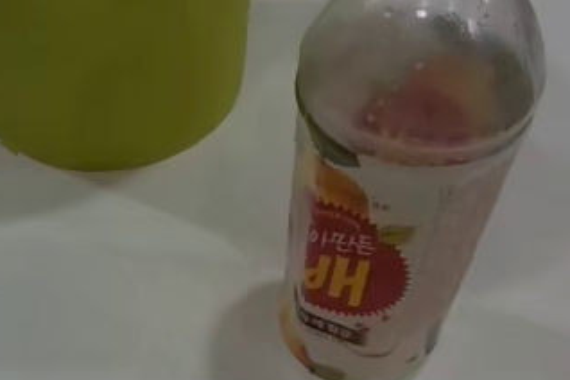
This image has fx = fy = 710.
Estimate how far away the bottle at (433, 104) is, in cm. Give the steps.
Actual span ~ 6.5 cm
Endpoints: (299, 46), (523, 143)
Span in pixels = sqrt((523 - 299)**2 + (143 - 46)**2) = 244 px
Distance from the camera = focal length * actual span / span in pixels = 710 * 6.5 / 244 = 18.9 cm
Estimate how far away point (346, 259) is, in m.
0.226
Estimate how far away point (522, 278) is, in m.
0.323
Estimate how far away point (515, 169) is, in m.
0.362
